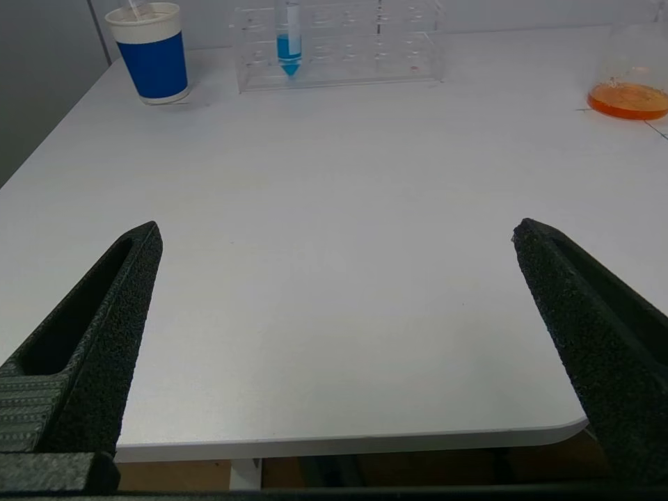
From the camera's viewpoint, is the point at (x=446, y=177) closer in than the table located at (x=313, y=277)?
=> No
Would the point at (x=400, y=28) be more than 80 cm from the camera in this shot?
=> No
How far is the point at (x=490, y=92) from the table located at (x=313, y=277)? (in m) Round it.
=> 0.33 m
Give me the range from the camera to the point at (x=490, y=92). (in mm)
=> 498 mm
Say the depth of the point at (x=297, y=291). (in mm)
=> 287 mm
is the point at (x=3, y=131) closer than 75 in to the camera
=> Yes
